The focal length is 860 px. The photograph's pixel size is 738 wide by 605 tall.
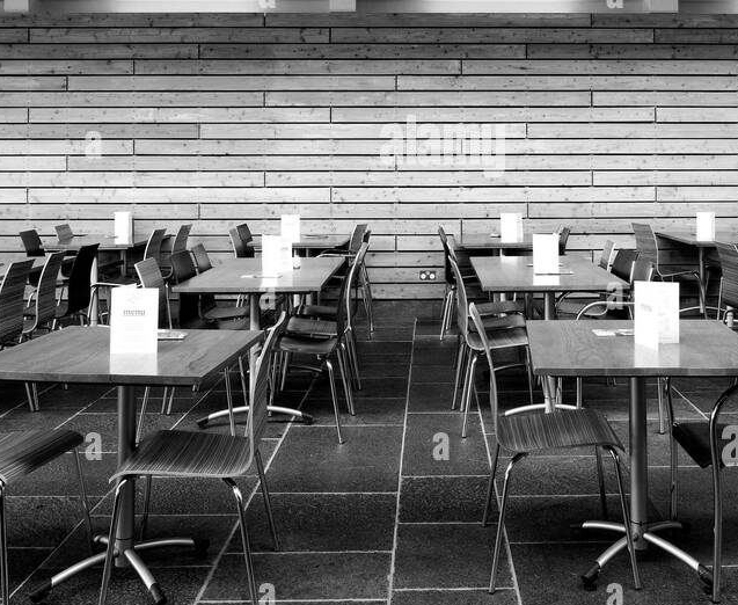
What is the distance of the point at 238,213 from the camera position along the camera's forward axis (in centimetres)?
990

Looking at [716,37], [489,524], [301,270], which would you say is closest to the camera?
[489,524]

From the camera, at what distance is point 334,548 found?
325 centimetres

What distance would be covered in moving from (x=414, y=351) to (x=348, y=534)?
12.1 feet

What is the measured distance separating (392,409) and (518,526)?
1.86m

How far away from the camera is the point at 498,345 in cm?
440

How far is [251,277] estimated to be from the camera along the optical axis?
534cm

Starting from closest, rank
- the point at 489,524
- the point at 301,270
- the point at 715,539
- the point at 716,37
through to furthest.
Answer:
1. the point at 715,539
2. the point at 489,524
3. the point at 301,270
4. the point at 716,37

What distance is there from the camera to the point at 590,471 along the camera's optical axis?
396cm

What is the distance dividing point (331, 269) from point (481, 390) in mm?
1281

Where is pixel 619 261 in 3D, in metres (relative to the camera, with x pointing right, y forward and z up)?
(1.70, 5.69, 0.28)

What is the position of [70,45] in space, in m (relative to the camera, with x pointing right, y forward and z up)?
(-3.33, 9.67, 2.89)

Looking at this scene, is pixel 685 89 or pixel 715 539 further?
pixel 685 89

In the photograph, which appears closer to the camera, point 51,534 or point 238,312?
point 51,534

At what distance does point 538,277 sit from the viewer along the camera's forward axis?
16.5 ft

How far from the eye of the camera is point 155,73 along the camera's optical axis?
9690mm

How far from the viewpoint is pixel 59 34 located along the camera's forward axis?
9652 mm

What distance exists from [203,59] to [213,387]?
5.03 metres

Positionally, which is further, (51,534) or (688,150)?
(688,150)

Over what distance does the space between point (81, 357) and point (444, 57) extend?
7.38 meters

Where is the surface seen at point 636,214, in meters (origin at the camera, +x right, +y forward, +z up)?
(3.09, 9.61, 1.01)

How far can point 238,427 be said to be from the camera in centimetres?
493

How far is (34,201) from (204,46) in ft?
8.47
